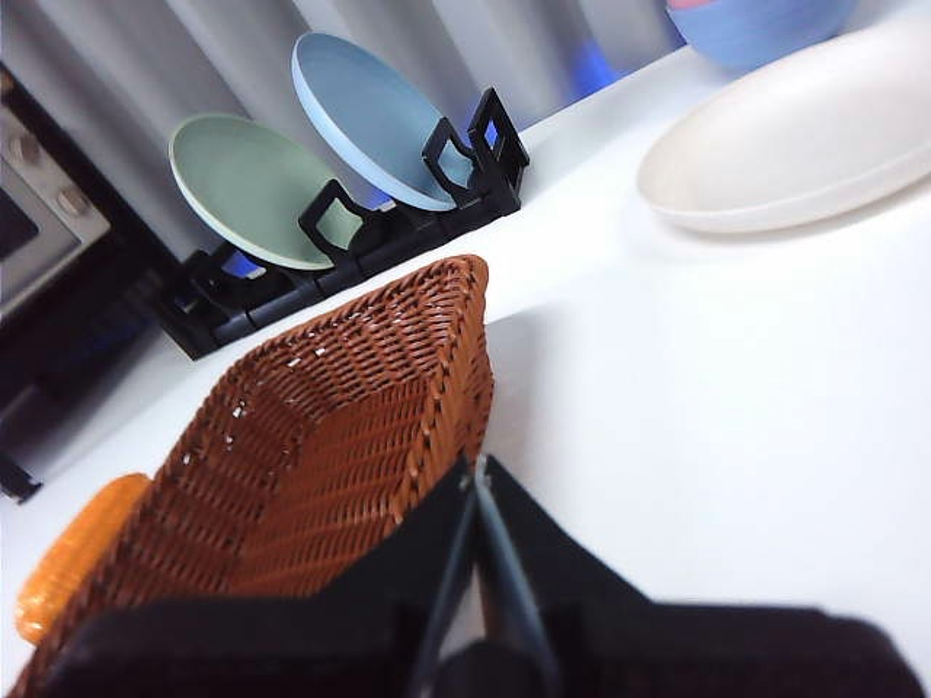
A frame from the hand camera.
Lining up the fingers on the white plate @ (822, 131) means moving them 20.7 cm to the right and 5.0 cm up.
The remaining forward travel before the fingers are even with the reddish-brown wicker basket @ (335, 425) is 26.2 cm.
The forward offset of the white plate @ (822, 131) from the gripper's fingertips along the gripper's pointing direction is 31.1 cm.
The side-to-side move that centers the gripper on the reddish-brown wicker basket @ (335, 425) is 9.0 cm to the left.
